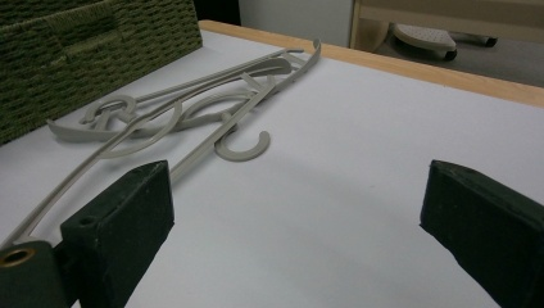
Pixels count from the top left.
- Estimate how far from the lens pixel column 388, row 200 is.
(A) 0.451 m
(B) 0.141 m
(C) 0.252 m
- C
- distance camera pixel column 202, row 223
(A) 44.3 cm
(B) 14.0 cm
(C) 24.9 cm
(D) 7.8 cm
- C
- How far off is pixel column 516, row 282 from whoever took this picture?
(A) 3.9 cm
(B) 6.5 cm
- B
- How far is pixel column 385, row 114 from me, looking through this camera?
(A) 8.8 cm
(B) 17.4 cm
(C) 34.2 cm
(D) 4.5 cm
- C
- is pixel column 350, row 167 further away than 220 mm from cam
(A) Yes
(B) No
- A
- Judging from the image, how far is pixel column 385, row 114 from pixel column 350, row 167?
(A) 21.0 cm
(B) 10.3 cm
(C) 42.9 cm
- B
